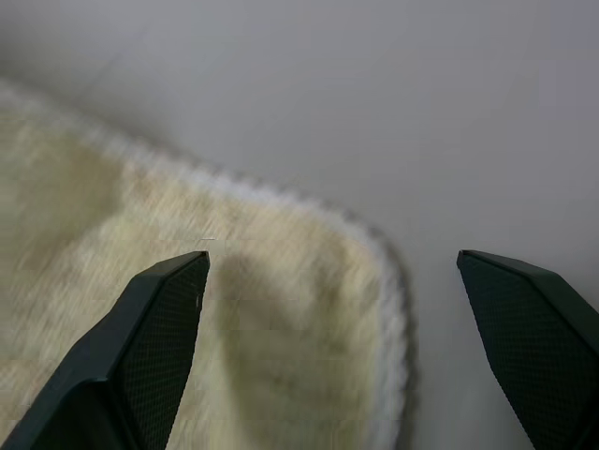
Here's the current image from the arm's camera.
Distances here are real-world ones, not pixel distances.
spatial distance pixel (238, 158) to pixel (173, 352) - 62 millimetres
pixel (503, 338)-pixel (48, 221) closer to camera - pixel (503, 338)
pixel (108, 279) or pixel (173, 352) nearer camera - pixel (173, 352)
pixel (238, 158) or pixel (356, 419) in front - pixel (356, 419)
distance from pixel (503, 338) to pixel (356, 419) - 41 millimetres
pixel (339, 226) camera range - 105 millimetres
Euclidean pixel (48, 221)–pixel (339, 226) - 89 millimetres
